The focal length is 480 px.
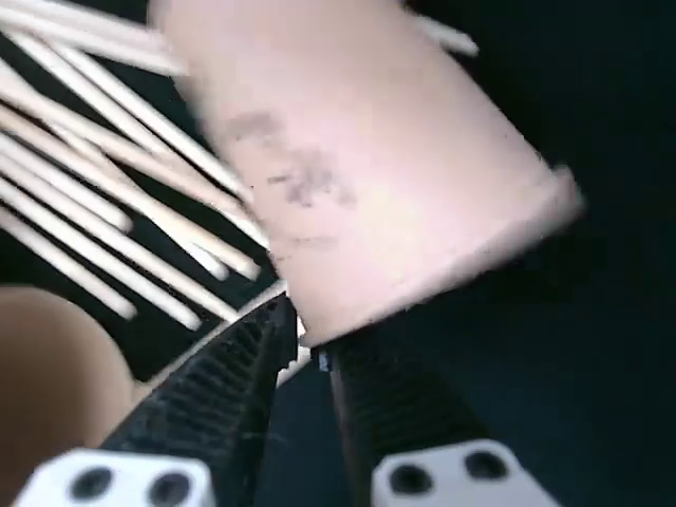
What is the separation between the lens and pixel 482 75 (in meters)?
0.163

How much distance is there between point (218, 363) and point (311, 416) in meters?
0.095

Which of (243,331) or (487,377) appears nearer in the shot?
(243,331)

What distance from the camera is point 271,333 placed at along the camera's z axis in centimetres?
11.8

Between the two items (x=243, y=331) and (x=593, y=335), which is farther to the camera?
(x=593, y=335)

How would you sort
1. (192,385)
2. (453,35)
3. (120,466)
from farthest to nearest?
(453,35) → (192,385) → (120,466)

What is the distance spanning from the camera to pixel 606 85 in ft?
0.544

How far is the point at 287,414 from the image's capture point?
0.190m

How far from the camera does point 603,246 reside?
0.586ft

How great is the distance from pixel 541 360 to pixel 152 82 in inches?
6.90

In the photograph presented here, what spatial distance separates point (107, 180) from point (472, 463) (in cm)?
14.4

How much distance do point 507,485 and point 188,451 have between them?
5.2 cm

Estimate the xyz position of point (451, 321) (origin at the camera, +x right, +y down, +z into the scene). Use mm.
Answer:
(46, 29, 184)

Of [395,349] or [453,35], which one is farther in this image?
[453,35]

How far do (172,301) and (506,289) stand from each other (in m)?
0.124

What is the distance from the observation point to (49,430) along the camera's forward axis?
0.179 metres

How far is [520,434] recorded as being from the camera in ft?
0.643

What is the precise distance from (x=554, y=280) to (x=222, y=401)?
13.7 cm

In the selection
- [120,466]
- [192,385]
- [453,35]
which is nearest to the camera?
[120,466]

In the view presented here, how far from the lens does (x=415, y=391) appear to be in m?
0.097

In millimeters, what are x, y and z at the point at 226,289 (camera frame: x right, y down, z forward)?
(-39, 16, 177)

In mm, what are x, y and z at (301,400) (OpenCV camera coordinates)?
(-12, 61, 189)

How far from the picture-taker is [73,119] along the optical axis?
0.158 metres
